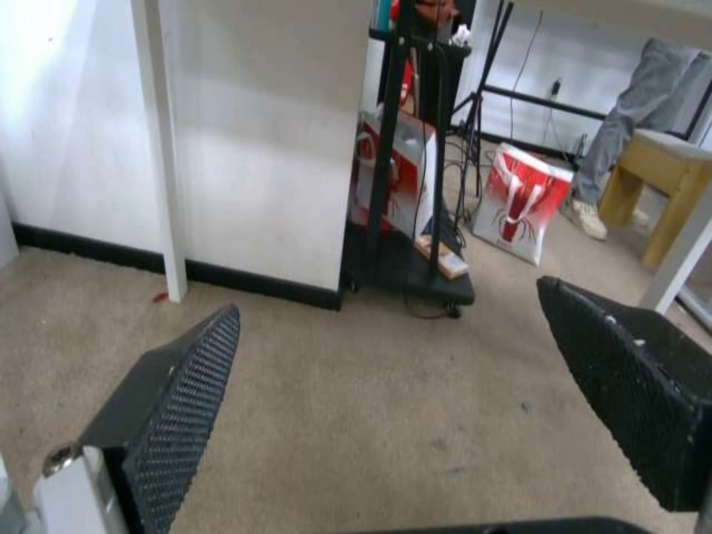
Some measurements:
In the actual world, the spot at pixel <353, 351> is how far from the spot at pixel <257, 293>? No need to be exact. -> Around 0.31 m.
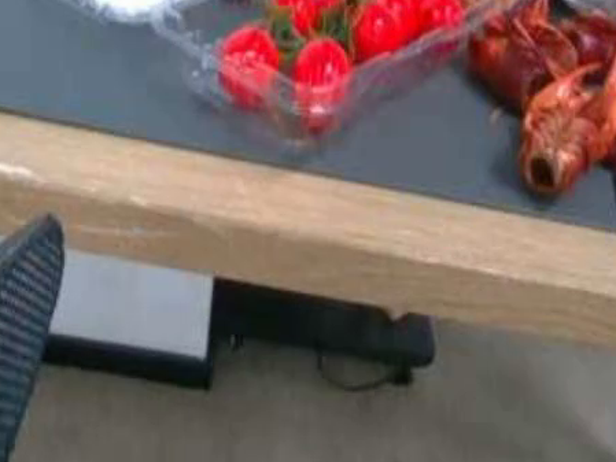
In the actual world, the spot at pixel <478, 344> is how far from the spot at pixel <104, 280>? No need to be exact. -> Around 0.76 m.
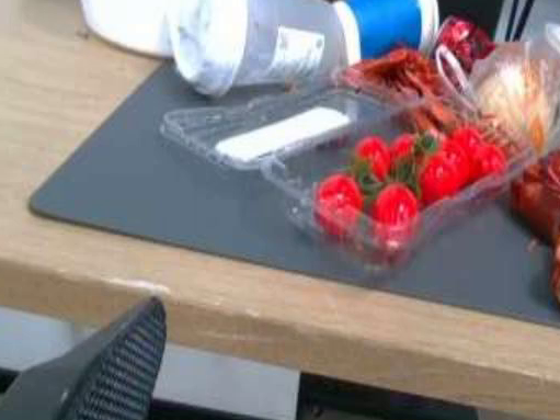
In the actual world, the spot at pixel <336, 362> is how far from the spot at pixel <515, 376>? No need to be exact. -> Around 0.08 m.
